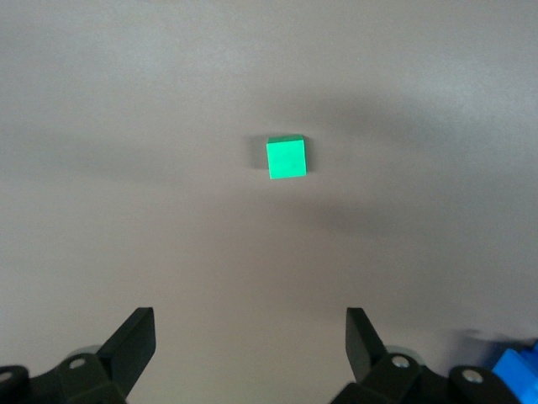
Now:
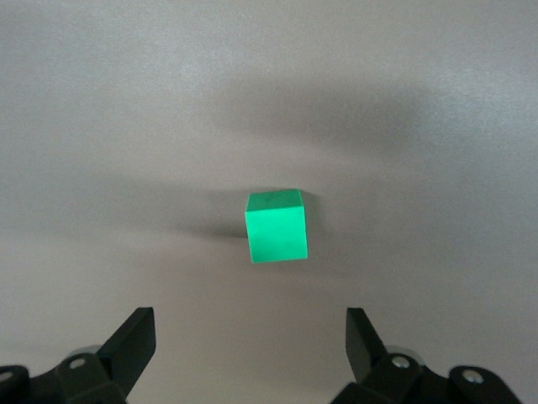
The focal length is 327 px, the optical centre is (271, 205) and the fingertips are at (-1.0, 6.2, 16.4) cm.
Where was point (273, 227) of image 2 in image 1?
[284, 154]
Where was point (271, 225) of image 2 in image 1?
[283, 152]
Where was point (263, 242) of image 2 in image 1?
[277, 164]
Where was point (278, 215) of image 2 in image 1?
[287, 146]
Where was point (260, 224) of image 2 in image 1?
[275, 151]
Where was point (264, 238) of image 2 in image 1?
[278, 161]
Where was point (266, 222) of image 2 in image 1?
[279, 150]
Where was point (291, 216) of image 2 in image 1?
[295, 146]
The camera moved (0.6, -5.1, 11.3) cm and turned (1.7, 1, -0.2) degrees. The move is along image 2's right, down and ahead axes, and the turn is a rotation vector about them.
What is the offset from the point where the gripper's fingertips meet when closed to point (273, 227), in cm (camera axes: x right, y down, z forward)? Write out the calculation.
Match in image 1: (284, 154)
Lens distortion: small
Without the rotation = (284, 154) rotated by (-1.7, -1, 0.2) degrees = (278, 164)
Disparity in y = 164 - 227 = -63 px
Pixels from centre = 164 - 205 = -41 px
Depth = (focal length * move down - pixels from centre * move ahead) / disparity = (327 * (-5.1) - (-41) * 11.3) / (-63) = (-1667.7 - (-463.3)) / (-63) = -1204.4 / (-63) = 19.1 cm
Right of the camera = (x - centre x) * depth / focal length = (273 - 271) * 19.1 / 327 = 0.1 cm
Down from the camera = (y - centre y) * depth / focal length = (227 - 205) * 19.1 / 327 = 1.3 cm
From the fingertips = (right, down, depth) - fingertips = (0.1, 1.3, 19.1) - (-1.0, 6.2, 16.4) = (1.1, -4.9, 2.7) cm
Is that point where the fingertips would close? no
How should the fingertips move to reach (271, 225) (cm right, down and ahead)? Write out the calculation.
Match in image 1: (283, 152)
Lens distortion: small
Without the rotation = (283, 152) rotated by (-1.7, -1, 0.2) degrees = (277, 162)
Disparity in y = 162 - 225 = -63 px
Pixels from centre = 162 - 205 = -43 px
Depth = (focal length * move down - pixels from centre * move ahead) / disparity = (327 * (-5.1) - (-43) * 11.3) / (-63) = (-1667.7 - (-485.9)) / (-63) = -1181.8 / (-63) = 18.8 cm
Right of the camera = (x - centre x) * depth / focal length = (271 - 271) * 18.8 / 327 = 0.0 cm
Down from the camera = (y - centre y) * depth / focal length = (225 - 205) * 18.8 / 327 = 1.1 cm
From the fingertips = (right, down, depth) - fingertips = (0.0, 1.1, 18.8) - (-1.0, 6.2, 16.4) = (1.0, -5.1, 2.4) cm
Is that point where the fingertips would close? no
